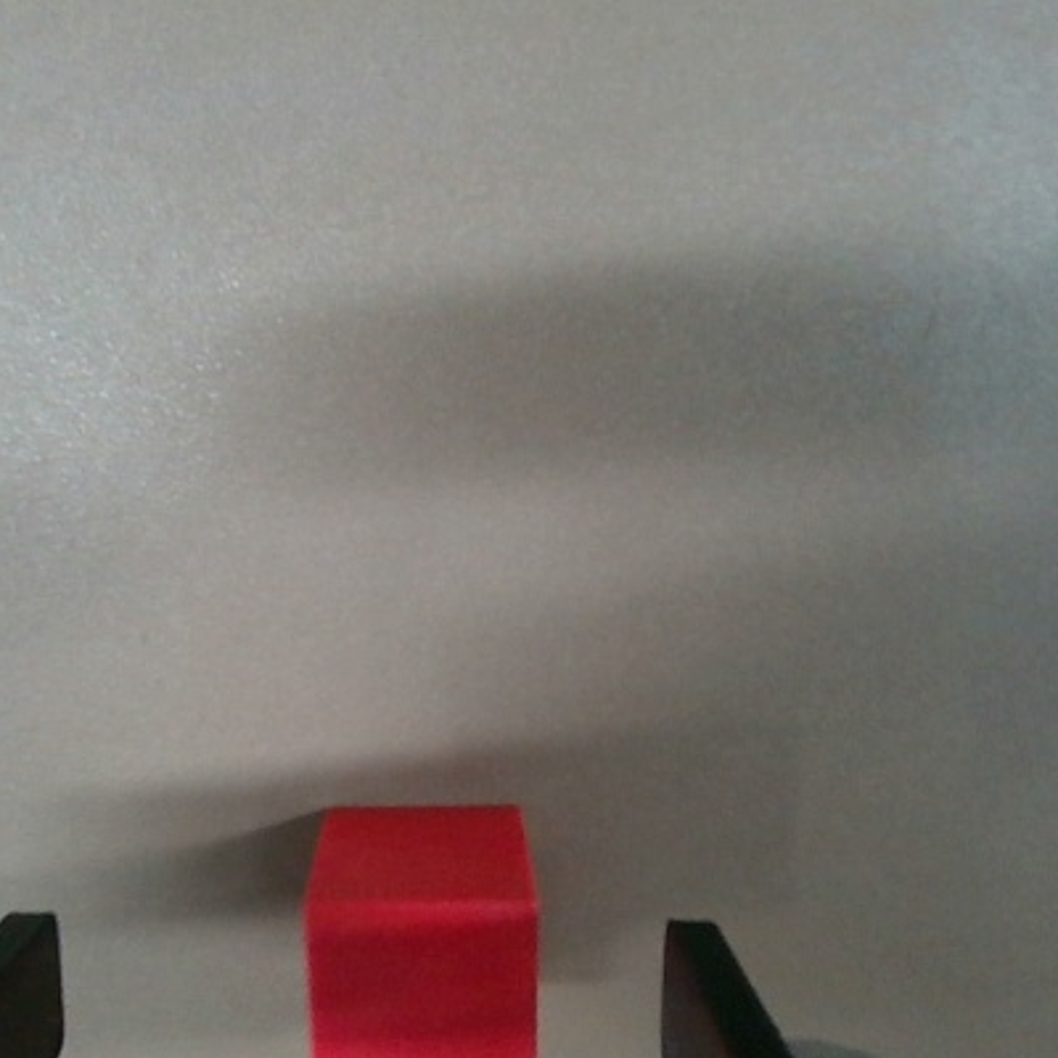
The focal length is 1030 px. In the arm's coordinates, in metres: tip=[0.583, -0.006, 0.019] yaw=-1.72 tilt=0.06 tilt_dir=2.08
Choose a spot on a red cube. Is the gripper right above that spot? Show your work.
Red cube: at (421, 950)
Where the gripper would land: (364, 983)
Offset right in the picture ≈ 0.011 m
Offset up in the picture ≈ 0.017 m
Picture right, in the arm's axes = (cos(yaw), sin(yaw)) = (cos(-1.72), sin(-1.72)) = (-0.149, -0.989)
Picture up, in the arm's axes = (-sin(yaw), cos(yaw)) = (0.989, -0.149)
Move = offset right × picture right + offset up × picture up = 0.011 × (-0.149, -0.989) + 0.017 × (0.989, -0.149) = (0.015, -0.013) m
Target = tip + move = (0.583, -0.006) + (0.015, -0.013) = (0.598, -0.019) m
Length of the move = √(0.015² + (-0.013)²) = 0.01985 m
Lined up (within 0.02 m)? 0.01985 < 0.02, so yes
